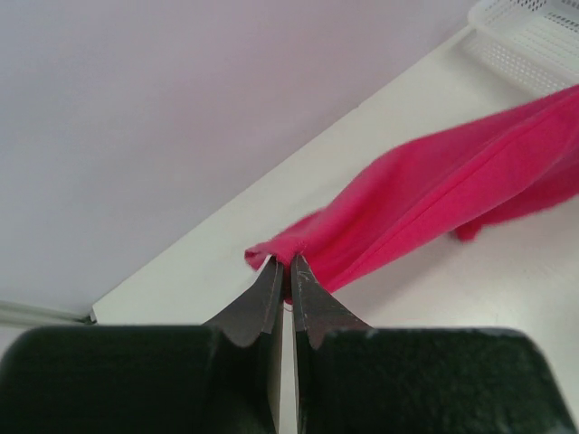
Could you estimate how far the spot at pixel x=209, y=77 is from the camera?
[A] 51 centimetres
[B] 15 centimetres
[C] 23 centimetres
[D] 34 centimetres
[A]
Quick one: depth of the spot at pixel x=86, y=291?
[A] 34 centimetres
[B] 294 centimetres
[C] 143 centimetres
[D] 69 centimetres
[D]
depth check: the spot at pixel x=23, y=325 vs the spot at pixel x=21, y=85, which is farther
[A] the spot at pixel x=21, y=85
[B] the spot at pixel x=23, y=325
[B]
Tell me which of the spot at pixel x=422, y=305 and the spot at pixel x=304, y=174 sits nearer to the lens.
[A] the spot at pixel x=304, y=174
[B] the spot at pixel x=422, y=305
[B]
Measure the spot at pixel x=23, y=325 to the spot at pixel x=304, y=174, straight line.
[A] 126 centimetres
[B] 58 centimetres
[B]
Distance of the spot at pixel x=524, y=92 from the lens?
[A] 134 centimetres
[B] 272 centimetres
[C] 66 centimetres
[C]
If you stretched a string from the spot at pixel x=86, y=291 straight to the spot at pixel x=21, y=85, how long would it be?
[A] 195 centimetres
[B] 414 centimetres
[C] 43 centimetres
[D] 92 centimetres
[C]
